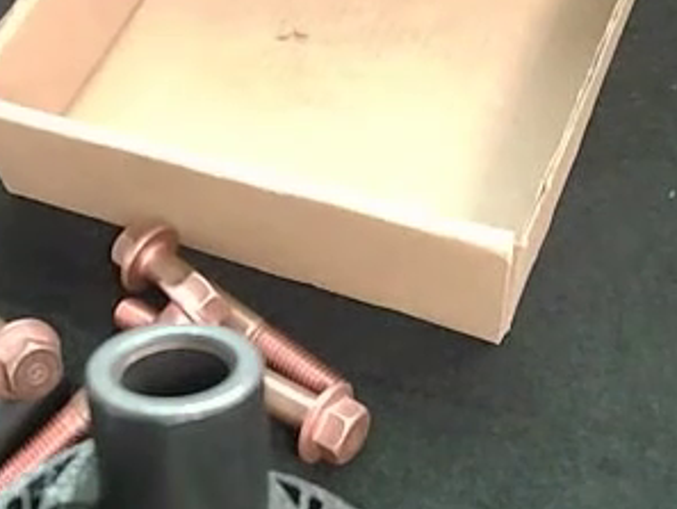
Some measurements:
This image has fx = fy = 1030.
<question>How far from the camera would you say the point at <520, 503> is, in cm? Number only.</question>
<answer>25.1</answer>
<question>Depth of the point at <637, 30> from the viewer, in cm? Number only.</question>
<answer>34.1</answer>
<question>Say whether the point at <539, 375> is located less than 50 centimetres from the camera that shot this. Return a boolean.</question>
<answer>True</answer>
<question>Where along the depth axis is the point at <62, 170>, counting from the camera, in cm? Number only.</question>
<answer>29.1</answer>
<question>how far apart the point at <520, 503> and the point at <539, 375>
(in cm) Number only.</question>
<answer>3.5</answer>
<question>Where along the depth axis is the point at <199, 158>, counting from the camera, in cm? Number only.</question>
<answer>26.4</answer>
